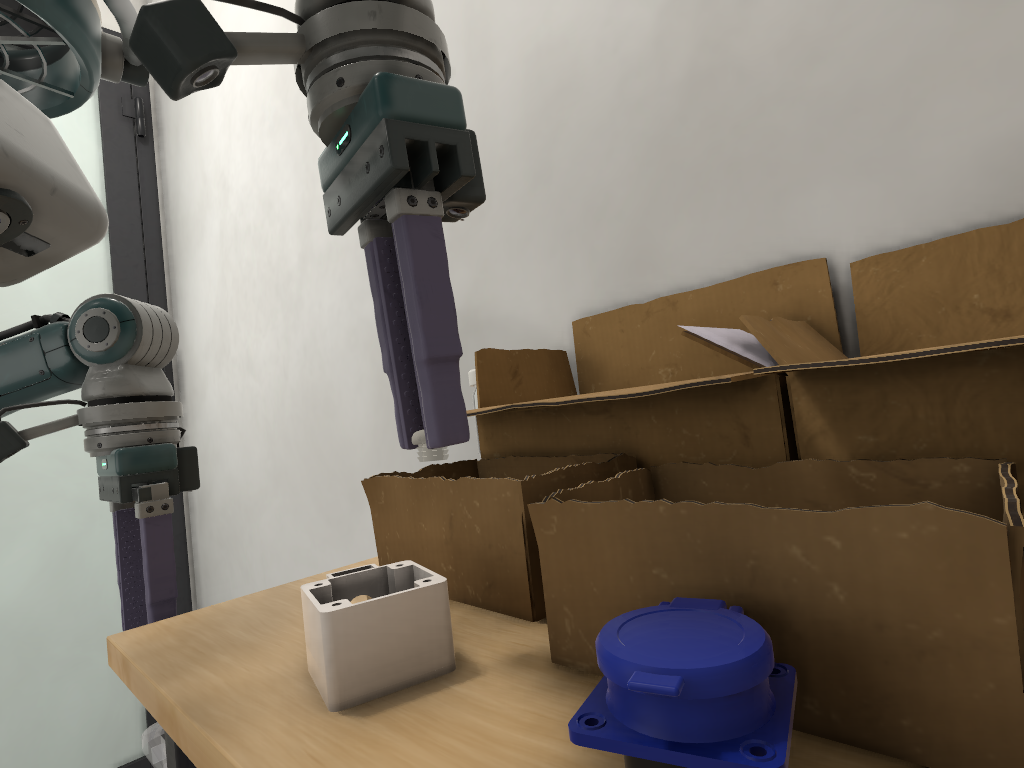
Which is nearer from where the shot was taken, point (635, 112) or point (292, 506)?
point (635, 112)

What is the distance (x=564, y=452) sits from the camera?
0.416 m

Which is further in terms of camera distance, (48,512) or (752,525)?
(48,512)

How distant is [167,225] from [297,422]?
94.6cm

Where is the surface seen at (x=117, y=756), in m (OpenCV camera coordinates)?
(-0.980, 0.926, 1.408)

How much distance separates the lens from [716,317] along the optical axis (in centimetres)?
47.5

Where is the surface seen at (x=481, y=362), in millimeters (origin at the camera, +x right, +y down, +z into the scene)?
(-27, -19, 498)

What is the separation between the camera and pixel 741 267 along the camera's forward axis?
0.468m

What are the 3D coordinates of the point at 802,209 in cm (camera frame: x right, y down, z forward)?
(22.2, -13.3, 43.3)

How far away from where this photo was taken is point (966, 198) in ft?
1.195

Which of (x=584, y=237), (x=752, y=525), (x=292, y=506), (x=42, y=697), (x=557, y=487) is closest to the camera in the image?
(x=752, y=525)

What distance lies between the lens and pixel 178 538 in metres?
1.548

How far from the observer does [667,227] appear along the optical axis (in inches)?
20.22

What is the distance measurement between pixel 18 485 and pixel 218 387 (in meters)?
0.513

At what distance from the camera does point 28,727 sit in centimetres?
130.2

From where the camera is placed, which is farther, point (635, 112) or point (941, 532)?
point (635, 112)

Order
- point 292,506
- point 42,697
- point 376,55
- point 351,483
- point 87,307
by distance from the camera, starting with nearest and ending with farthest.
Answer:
point 376,55 → point 87,307 → point 351,483 → point 292,506 → point 42,697

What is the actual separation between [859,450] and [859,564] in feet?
0.475

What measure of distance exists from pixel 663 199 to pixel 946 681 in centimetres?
44.2

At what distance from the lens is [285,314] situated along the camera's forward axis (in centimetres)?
108.7

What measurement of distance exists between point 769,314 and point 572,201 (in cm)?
24.2

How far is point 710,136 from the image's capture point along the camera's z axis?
48.2cm

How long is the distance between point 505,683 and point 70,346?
16.49 inches
